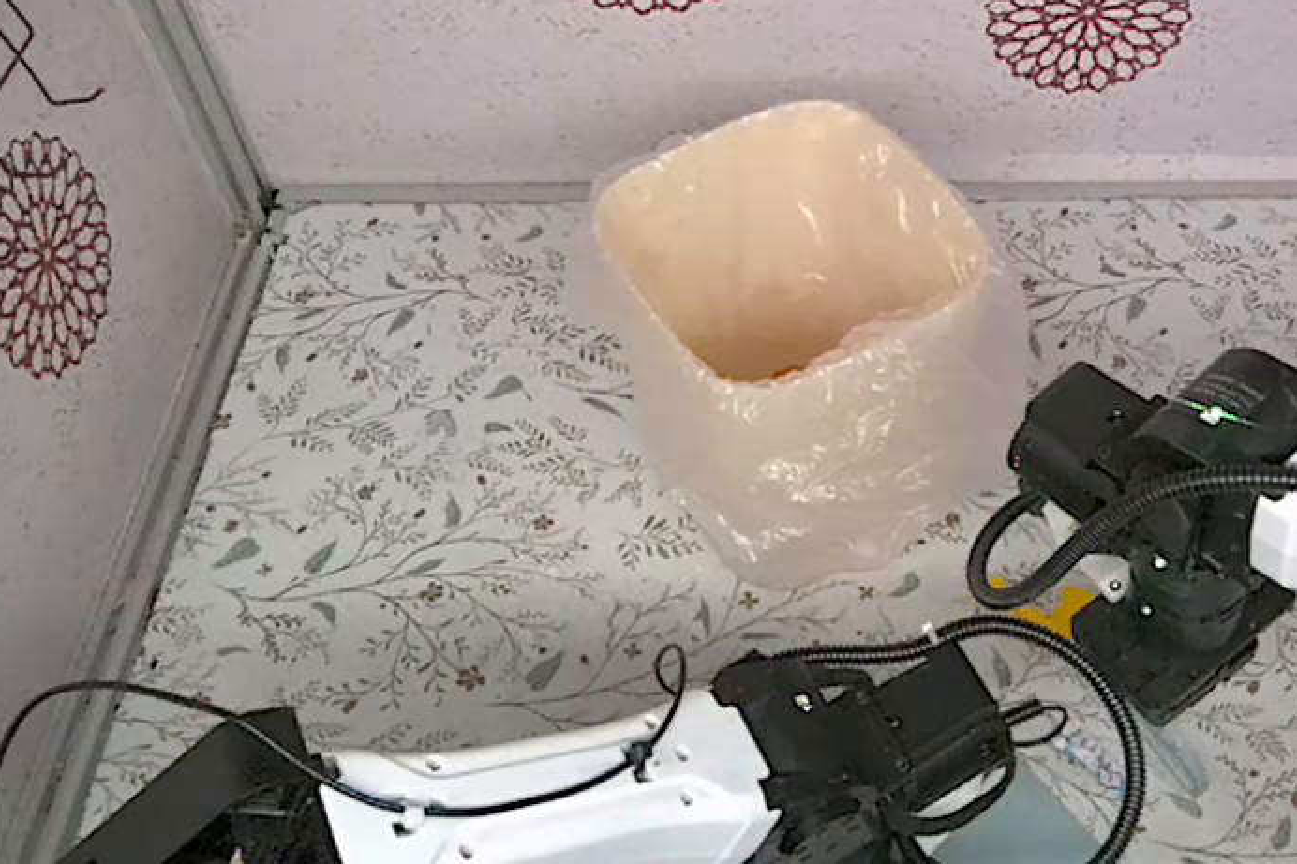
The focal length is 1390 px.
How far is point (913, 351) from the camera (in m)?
0.791
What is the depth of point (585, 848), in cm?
51.2
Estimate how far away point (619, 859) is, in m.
0.533
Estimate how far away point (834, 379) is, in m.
0.782
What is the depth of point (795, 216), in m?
0.979
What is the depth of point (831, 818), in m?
0.579
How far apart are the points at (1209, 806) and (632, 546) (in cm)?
43.4
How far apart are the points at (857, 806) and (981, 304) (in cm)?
33.7
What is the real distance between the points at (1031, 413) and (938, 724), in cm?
15.1
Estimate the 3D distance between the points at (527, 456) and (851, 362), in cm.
38.1
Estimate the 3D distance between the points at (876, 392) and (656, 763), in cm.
30.3
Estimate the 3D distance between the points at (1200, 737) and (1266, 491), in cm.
44.4
